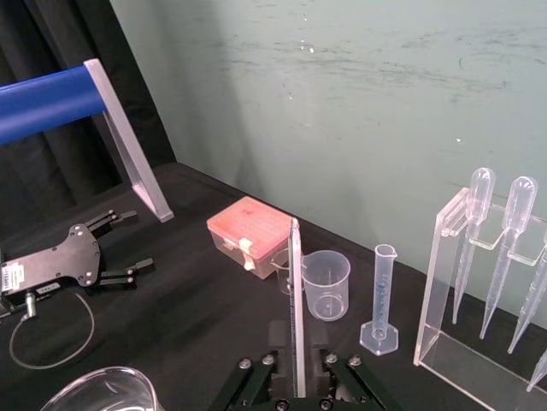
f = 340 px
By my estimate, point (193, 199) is 0.676 metres from the camera.
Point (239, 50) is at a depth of 0.873 metres.
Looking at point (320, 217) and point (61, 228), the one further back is point (320, 217).
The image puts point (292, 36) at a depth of 0.726 metres.
